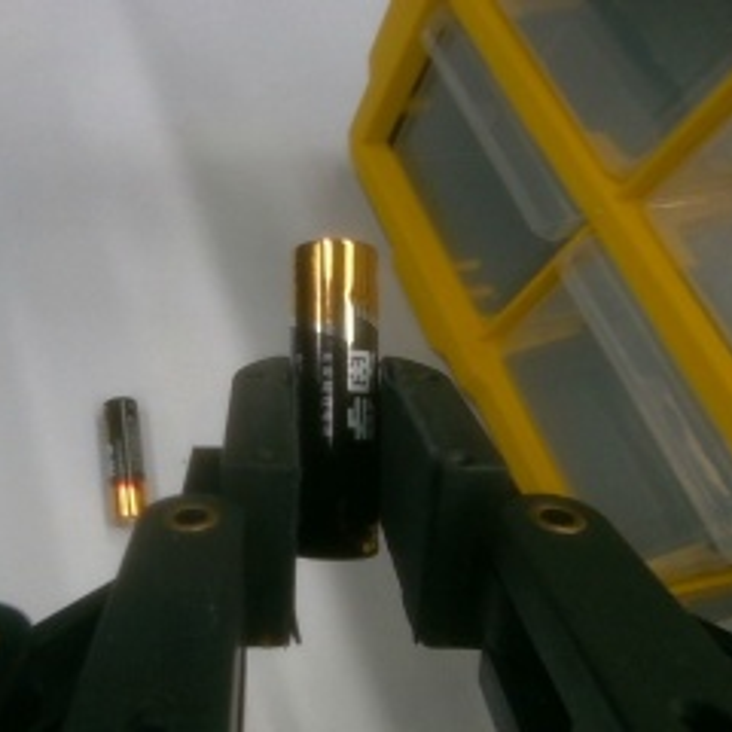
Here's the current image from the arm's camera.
Prompt: In pixel coordinates with the origin at the top-left and y increasing downward, which has the smaller y value: the dark cylindrical battery at pixel [333, 330] or the small battery at pixel [123, 446]?
Response: the dark cylindrical battery

Prompt: If the two objects were actually the same size, which would look smaller in the image, the small battery at pixel [123, 446] or the dark cylindrical battery at pixel [333, 330]?
Response: the small battery

Prompt: To make space for a caption beside the small battery at pixel [123, 446], away from the dark cylindrical battery at pixel [333, 330], should the image be padded on the right or left edge?
Response: left

Prompt: Moving at the same steady speed straight from the camera, which could the gripper reach last, the small battery at pixel [123, 446] or the dark cylindrical battery at pixel [333, 330]?
Response: the small battery

Prompt: Suppose the image is rotated 180 degrees. Which of the small battery at pixel [123, 446] or the dark cylindrical battery at pixel [333, 330] would end up nearer the bottom edge?
Response: the dark cylindrical battery

Prompt: If the small battery at pixel [123, 446] is handed over to where the dark cylindrical battery at pixel [333, 330] sits, which way does it travel in the image, left or right?
Response: right

